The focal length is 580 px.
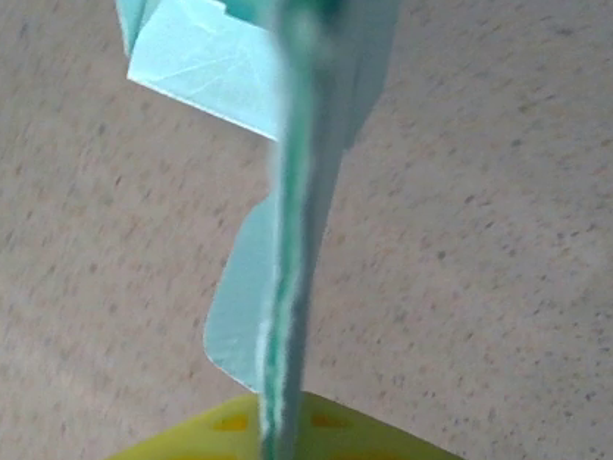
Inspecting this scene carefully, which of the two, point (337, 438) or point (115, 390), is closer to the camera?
point (337, 438)

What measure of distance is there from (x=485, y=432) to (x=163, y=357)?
6.59 inches

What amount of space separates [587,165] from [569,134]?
18mm

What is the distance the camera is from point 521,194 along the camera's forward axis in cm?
29.4

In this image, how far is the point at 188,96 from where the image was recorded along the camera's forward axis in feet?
0.78

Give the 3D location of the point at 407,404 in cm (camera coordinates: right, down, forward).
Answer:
(5.1, 8.8, 29.6)

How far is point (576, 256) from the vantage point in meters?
0.29

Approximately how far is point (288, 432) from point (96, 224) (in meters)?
0.25

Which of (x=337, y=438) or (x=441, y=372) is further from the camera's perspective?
(x=441, y=372)

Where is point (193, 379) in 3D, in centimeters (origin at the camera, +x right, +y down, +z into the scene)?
(-5.9, 7.8, 30.0)

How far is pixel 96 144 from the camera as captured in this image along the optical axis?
11.85 inches

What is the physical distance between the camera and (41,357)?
30.2 cm

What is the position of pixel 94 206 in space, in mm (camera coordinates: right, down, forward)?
(-114, -13, 301)

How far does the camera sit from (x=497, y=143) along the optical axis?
0.966 feet

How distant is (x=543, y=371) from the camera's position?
0.965 feet

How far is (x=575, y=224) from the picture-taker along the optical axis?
293 millimetres

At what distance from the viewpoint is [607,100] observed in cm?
29.2

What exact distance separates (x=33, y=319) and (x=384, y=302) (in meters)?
0.19

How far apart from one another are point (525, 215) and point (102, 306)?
223 millimetres

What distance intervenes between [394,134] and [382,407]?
139 millimetres

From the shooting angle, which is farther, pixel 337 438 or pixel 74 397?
pixel 74 397
